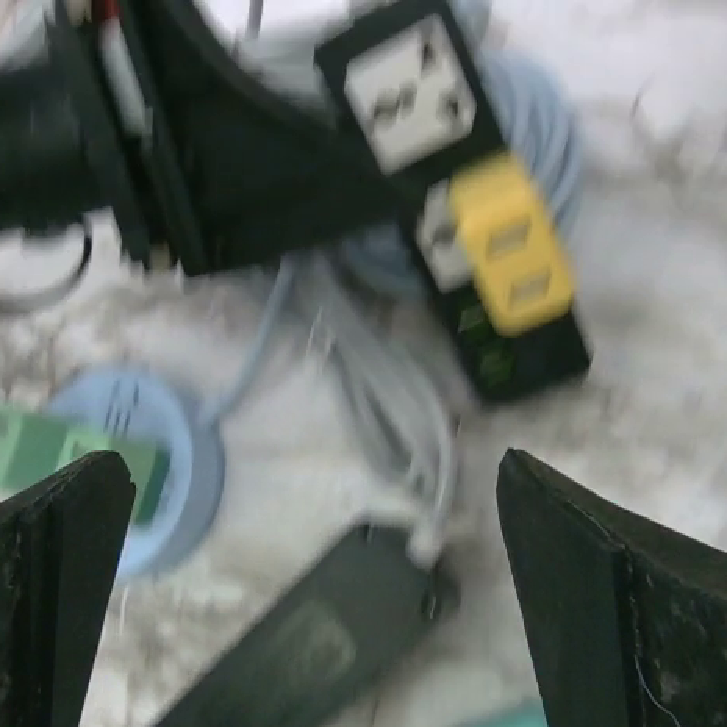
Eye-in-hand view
<question>If the teal plug at 521,719 switched sides relative to the gripper, would it end up on the camera's left?</question>
<answer>Yes</answer>
<question>If the gripper slid straight sideways into the teal plug at 521,719, which side of the teal plug at 521,719, as the camera sees it, would not take the hit, right or left?</question>
<answer>Right</answer>
<question>If the camera panned left, would the yellow plug at 507,238's distance from the centre of the view grow?</question>
<answer>Yes</answer>
<question>If I draw an arrow from the yellow plug at 507,238 to the gripper, does it point right or left?</question>
<answer>Left</answer>
